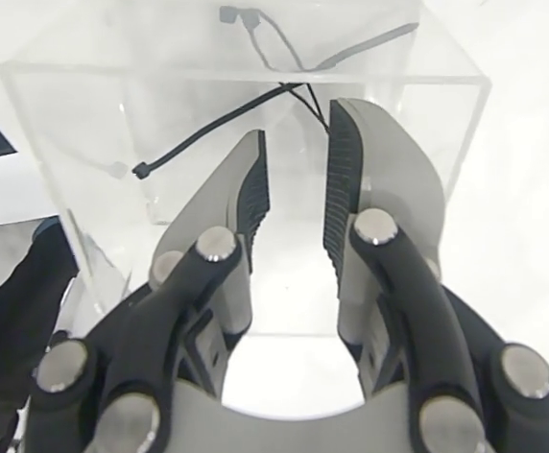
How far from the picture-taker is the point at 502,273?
192 mm

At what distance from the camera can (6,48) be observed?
116mm

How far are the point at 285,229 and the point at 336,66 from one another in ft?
0.24

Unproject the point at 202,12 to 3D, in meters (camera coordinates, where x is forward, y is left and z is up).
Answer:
(0.107, 0.020, 0.058)

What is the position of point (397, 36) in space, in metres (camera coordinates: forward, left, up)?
(0.111, -0.035, 0.054)

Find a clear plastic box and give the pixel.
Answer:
(441, 76)

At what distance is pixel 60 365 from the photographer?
3.03 inches

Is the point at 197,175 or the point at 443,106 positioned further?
the point at 197,175

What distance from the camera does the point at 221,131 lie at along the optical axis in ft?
0.45

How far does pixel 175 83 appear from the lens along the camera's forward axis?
0.12 meters

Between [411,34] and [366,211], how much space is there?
0.06m

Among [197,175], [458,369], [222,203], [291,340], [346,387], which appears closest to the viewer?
[458,369]

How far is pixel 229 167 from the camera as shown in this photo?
0.338 ft

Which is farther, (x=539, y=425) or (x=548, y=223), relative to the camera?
(x=548, y=223)

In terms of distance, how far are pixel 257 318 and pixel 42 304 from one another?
0.77m

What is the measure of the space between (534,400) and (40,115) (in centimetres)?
14.2

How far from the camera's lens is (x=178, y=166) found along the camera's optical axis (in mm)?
148

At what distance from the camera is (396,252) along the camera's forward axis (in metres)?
0.08
